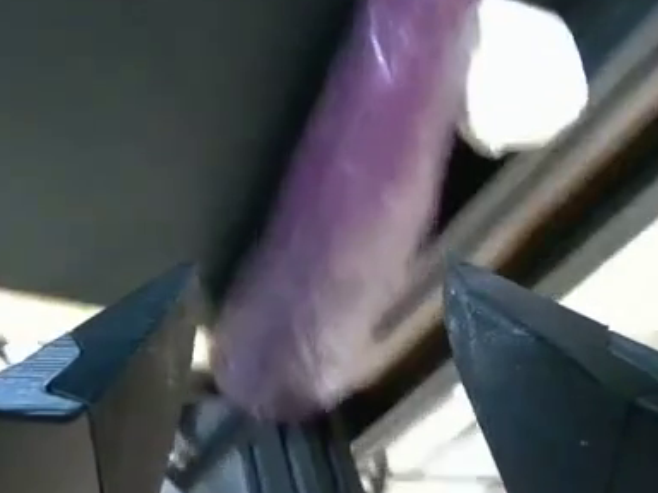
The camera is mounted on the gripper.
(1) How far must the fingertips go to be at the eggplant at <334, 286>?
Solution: About 50 mm straight-line.
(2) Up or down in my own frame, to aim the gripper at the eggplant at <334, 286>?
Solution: Go down.
